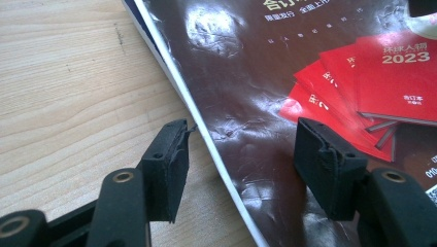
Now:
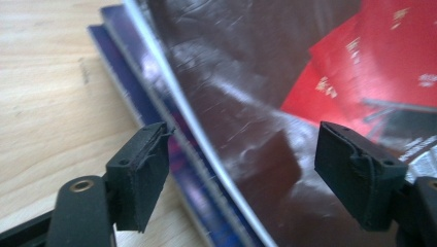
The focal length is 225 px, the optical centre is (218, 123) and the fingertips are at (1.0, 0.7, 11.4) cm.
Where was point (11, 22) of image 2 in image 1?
out of view
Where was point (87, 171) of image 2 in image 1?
[125, 117]
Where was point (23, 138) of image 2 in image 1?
[74, 89]
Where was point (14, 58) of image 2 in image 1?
[62, 26]
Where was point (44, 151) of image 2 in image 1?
[91, 99]
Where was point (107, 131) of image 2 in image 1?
[140, 83]
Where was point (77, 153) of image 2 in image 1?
[117, 101]
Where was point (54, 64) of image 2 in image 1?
[93, 29]
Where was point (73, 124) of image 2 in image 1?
[112, 77]
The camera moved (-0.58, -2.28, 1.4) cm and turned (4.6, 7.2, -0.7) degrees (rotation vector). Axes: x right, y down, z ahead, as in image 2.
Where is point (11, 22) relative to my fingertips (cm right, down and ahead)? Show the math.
In image 1: out of view, so can't triangulate
Estimated depth: about 18.9 cm
Right of the camera: about -17.6 cm
Down from the camera: about -8.6 cm
Offset = (right, down, depth) - fingertips = (-17.6, -8.6, 18.9) - (1.0, 0.7, 11.4) = (-18.6, -9.3, 7.5) cm
Would closing now pinch that exact spot? no
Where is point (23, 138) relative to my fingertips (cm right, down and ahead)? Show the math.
In image 1: (74, 89)
Lens distortion: small
Without the rotation = (74, 89) rotated by (-4.6, -7.2, 0.7) degrees = (33, 103)
Shift in y = 103 - 138 = -35 px
Pixels from centre = 103 - 123 = -20 px
Depth = (focal length * move down - pixels from centre * move ahead) / shift = (225 * (-2.28) - (-20) * 1.4) / (-35) = (-513 - (-28)) / (-35) = -485 / (-35) = 13.9 cm
Right of the camera: about -12.3 cm
Down from the camera: about 0.9 cm
Offset = (right, down, depth) - fingertips = (-12.3, 0.9, 13.9) - (1.0, 0.7, 11.4) = (-13.3, 0.2, 2.5) cm
Would closing now pinch that exact spot? no
